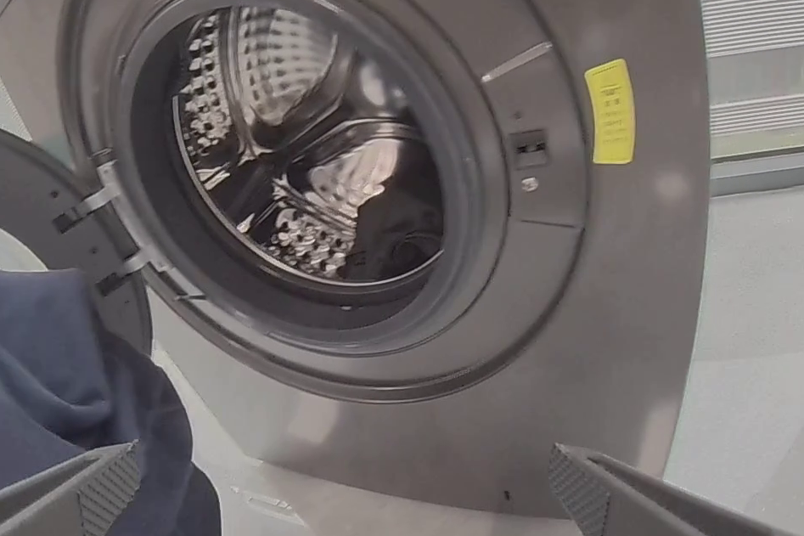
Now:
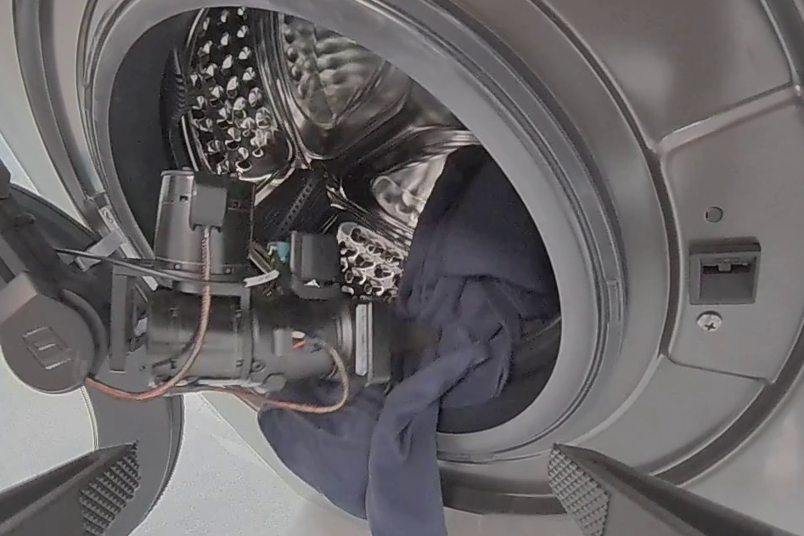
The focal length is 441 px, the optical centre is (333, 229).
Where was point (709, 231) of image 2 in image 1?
[517, 126]
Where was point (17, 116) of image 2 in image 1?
[30, 86]
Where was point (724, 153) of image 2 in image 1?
[516, 80]
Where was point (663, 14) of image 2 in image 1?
[478, 13]
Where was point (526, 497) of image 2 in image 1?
[437, 382]
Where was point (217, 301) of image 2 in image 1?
moved
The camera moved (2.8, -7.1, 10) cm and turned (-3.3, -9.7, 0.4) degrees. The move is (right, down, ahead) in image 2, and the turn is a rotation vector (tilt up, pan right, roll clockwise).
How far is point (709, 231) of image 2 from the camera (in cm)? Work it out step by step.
In image 1: (517, 126)
Lens distortion: too large to triangulate
Depth ≈ 10.4 cm
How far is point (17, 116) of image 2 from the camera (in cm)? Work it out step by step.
In image 1: (30, 86)
Lens distortion: too large to triangulate
Depth ≈ 32.1 cm
